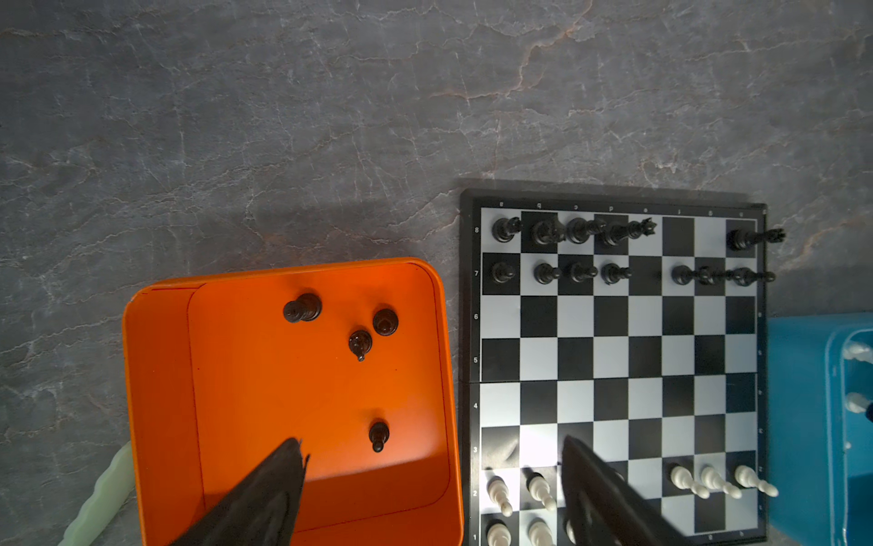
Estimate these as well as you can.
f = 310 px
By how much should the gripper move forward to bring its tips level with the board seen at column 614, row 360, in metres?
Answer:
0.135 m.
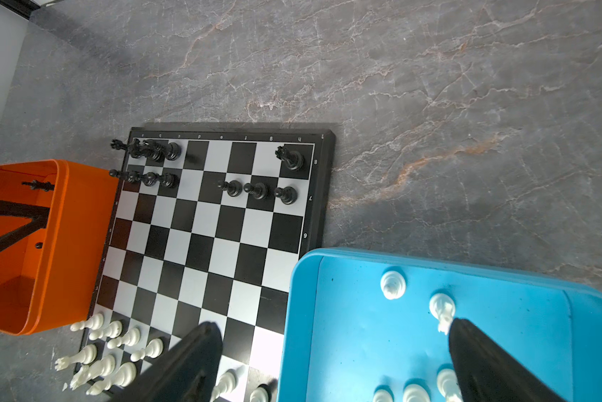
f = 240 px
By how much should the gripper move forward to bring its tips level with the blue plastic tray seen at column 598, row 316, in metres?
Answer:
0.027 m.
